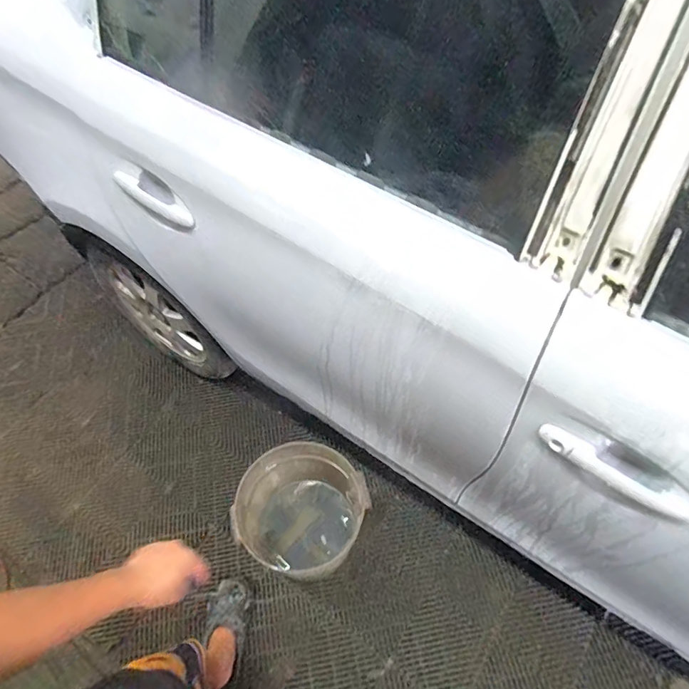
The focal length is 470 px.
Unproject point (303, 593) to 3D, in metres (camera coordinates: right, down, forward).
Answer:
(-0.112, 0.676, 1.259)

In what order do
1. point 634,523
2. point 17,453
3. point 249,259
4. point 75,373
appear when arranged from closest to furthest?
point 634,523
point 249,259
point 17,453
point 75,373

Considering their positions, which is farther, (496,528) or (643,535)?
(496,528)

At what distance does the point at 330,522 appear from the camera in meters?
1.33

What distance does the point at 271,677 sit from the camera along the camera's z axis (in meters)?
1.13

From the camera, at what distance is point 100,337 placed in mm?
1700

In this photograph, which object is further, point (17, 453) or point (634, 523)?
point (17, 453)

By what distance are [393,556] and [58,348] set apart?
1.38 m

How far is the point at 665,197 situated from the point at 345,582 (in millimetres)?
1177

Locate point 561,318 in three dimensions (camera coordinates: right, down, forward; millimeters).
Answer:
(275, -32, 604)

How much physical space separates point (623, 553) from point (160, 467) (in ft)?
4.15

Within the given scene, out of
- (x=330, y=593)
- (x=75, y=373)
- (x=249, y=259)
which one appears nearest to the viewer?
(x=249, y=259)

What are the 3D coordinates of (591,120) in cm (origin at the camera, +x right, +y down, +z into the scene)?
(25.6, -23.3, 49.9)

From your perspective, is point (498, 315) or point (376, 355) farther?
point (376, 355)

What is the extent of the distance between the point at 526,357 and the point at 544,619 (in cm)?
96.7

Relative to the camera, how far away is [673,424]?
576mm

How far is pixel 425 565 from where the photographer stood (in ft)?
4.31

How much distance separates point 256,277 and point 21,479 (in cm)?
100.1

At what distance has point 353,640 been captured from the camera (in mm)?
1212

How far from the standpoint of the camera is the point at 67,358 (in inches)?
66.19

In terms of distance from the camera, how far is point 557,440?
2.207ft

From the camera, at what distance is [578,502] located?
0.75 metres

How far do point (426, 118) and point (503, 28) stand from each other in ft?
0.42
